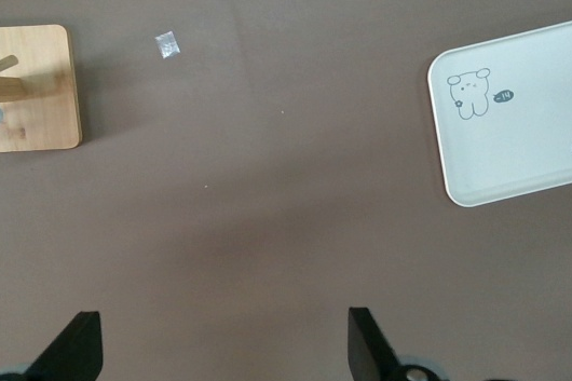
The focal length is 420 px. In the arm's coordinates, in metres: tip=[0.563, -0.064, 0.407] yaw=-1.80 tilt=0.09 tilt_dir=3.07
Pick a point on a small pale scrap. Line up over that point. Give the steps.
Small pale scrap: at (167, 44)
Spot straight below the gripper: (241, 152)
Error right in the picture ≈ -0.093 m
Error up in the picture ≈ 0.143 m
Picture right, in the arm's axes = (cos(yaw), sin(yaw)) = (cos(-1.80), sin(-1.80)) = (-0.227, -0.974)
Picture up, in the arm's axes = (-sin(yaw), cos(yaw)) = (0.974, -0.227)
Move = error right × picture right + error up × picture up = -0.093 × (-0.227, -0.974) + 0.143 × (0.974, -0.227) = (0.160, 0.058) m
New position = tip + move = (0.563, -0.064) + (0.160, 0.058) = (0.723, -0.006) m
Length of the move = √(0.160² + 0.058²) = 0.170 m
Lined up before moving (within 0.02 m)? 0.170 ≥ 0.02, so no
